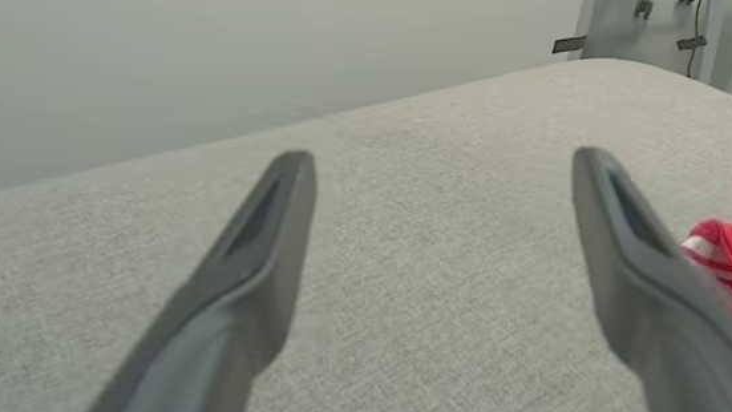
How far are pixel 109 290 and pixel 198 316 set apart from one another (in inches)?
8.05

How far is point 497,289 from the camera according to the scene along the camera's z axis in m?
0.291

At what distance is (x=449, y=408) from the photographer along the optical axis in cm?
23.9

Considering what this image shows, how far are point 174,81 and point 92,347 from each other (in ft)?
1.043

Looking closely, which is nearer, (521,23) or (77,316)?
(77,316)

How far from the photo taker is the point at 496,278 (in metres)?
0.297

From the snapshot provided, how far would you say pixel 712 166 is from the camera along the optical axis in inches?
16.11

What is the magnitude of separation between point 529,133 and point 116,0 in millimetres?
307

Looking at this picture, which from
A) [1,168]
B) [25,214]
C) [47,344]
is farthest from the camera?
[1,168]

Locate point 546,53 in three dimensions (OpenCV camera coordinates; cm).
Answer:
(21.6, -18.2, 74.3)

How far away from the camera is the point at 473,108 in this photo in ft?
1.476

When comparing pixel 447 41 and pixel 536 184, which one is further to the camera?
pixel 447 41

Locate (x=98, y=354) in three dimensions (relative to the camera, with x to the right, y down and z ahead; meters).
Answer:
(-0.093, 0.051, 0.240)

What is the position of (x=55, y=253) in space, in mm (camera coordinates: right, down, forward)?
(-130, 19, 285)

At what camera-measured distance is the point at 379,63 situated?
0.614 m

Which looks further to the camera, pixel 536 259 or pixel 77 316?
pixel 536 259

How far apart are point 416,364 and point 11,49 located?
0.365m

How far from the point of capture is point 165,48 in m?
0.499

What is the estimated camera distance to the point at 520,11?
0.676 meters

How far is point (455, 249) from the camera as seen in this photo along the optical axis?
0.311 meters

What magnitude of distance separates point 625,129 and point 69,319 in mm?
362

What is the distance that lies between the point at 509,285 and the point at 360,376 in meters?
0.086

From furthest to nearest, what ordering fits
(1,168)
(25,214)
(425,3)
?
(425,3), (1,168), (25,214)
